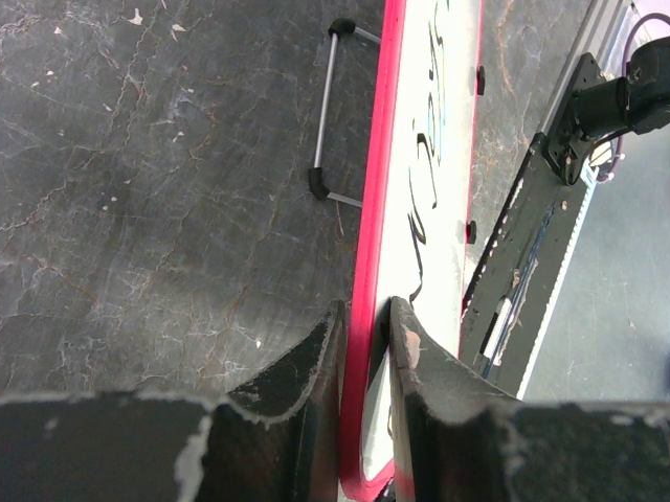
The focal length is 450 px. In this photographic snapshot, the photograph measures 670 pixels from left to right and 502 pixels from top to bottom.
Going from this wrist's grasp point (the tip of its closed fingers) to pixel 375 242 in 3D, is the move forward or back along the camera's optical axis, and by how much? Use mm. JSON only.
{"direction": "back", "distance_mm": 24}

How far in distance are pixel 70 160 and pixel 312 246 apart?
165mm

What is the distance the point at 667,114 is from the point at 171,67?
49.4 cm

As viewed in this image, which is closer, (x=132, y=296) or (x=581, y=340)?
(x=132, y=296)

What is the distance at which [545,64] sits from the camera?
0.548 metres

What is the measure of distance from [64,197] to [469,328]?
0.352 m

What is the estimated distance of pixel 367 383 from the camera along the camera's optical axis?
0.117 metres

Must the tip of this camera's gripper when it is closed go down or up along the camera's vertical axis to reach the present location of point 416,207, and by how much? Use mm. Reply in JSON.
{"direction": "up", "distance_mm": 35}

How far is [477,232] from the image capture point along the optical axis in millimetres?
456

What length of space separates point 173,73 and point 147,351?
0.595ft

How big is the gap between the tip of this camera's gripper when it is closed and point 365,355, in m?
0.033

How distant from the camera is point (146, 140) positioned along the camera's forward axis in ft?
0.971

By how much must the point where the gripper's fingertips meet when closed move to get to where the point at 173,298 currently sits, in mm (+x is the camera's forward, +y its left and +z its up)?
(149, 113, -11)

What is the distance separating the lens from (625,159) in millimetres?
644

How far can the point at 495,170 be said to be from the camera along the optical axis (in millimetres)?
479

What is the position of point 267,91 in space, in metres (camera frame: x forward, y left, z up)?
(0.342, 0.050, 0.119)

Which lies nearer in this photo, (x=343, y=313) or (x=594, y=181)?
(x=343, y=313)

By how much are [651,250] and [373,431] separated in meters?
0.739

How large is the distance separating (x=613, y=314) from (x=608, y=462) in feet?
2.220

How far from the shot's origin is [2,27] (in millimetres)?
261

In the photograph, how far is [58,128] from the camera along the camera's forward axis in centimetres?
27.1

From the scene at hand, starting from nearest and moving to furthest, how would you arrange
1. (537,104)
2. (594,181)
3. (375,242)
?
(375,242), (537,104), (594,181)

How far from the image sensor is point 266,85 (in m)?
0.343

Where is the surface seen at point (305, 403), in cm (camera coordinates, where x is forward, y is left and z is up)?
(6.8, 0.4, -2.3)

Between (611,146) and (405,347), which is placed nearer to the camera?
(405,347)

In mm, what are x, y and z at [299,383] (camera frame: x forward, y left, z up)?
(82, 6, -24)

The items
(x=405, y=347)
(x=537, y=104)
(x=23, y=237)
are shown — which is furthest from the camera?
(x=537, y=104)
